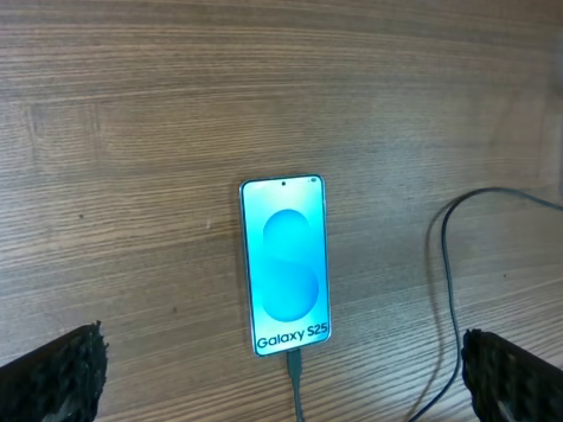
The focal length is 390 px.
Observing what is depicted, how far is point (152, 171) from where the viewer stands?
0.28 metres

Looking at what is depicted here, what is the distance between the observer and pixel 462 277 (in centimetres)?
39.9

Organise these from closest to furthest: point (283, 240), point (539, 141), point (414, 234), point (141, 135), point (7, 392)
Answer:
point (7, 392)
point (141, 135)
point (283, 240)
point (414, 234)
point (539, 141)

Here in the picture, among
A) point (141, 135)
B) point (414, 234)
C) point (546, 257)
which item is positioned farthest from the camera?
point (546, 257)

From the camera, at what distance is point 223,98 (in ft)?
0.94

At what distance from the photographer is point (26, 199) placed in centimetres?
24.9

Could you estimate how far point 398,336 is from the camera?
0.38 meters

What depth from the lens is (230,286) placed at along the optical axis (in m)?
0.31

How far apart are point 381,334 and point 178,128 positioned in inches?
10.34

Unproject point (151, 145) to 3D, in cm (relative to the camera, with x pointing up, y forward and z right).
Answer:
(4.6, 27.3, -9.2)

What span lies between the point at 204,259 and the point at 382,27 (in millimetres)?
246

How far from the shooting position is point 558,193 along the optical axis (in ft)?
1.45

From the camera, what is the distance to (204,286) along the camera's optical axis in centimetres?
29.8

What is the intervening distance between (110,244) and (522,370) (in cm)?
25.8

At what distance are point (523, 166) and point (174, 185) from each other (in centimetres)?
37.0

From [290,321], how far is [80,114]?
0.721 ft

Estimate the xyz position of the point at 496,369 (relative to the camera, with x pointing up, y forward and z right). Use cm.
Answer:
(-3.6, 8.4, 4.8)

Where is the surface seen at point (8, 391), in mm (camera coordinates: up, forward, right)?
(-31, 66, -46)

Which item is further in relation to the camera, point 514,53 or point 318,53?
point 514,53

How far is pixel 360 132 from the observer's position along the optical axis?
333 mm

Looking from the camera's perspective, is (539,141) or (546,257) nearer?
(539,141)

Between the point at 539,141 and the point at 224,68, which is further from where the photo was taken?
the point at 539,141

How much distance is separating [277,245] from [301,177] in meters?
0.06
